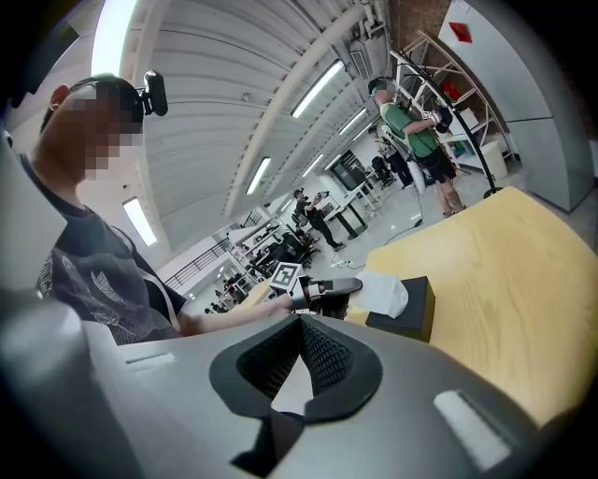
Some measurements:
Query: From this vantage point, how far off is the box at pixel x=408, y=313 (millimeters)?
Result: 196 mm.
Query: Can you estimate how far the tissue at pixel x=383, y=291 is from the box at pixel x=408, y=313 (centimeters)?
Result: 6.3 cm.
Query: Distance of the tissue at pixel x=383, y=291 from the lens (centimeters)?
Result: 24.3 cm.
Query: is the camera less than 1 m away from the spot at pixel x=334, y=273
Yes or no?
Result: No.
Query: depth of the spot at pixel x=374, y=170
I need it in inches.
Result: 166.3 in.
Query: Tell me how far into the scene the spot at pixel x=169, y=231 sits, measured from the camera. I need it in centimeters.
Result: 246.1 cm.
